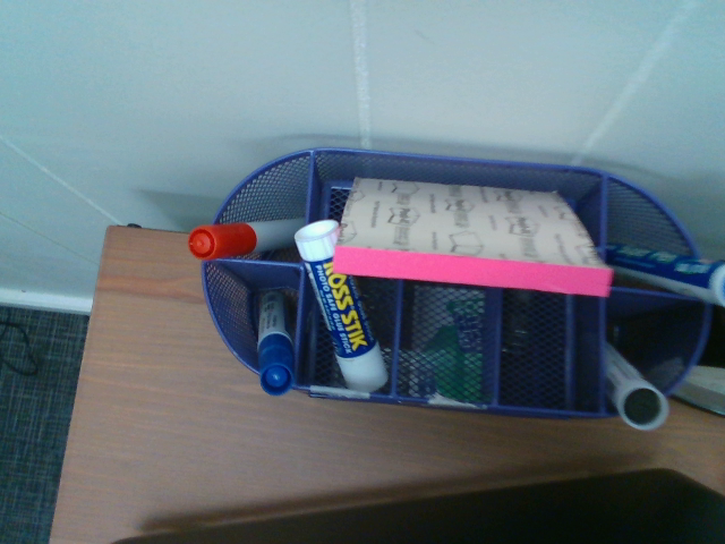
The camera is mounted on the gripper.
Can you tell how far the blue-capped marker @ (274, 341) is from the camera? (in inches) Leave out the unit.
11.9
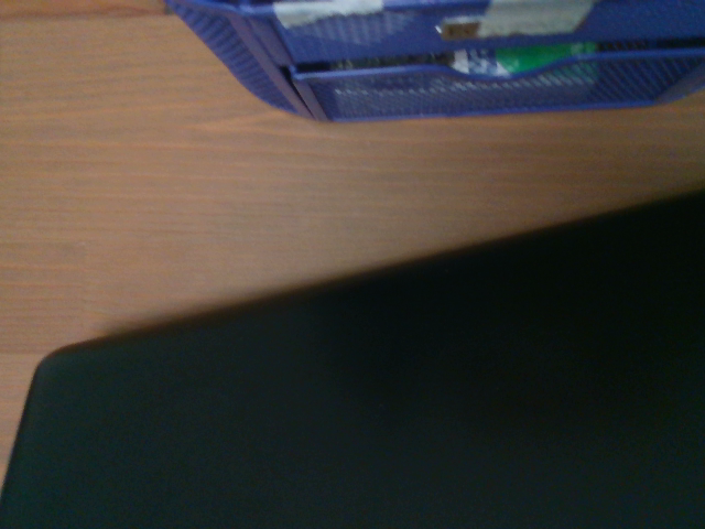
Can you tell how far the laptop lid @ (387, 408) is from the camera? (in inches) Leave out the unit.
8.6
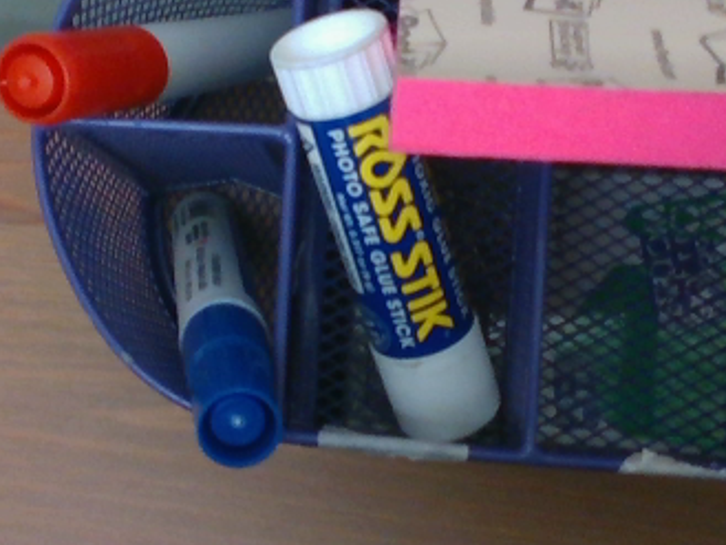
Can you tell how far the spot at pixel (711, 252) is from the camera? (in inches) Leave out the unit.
11.7
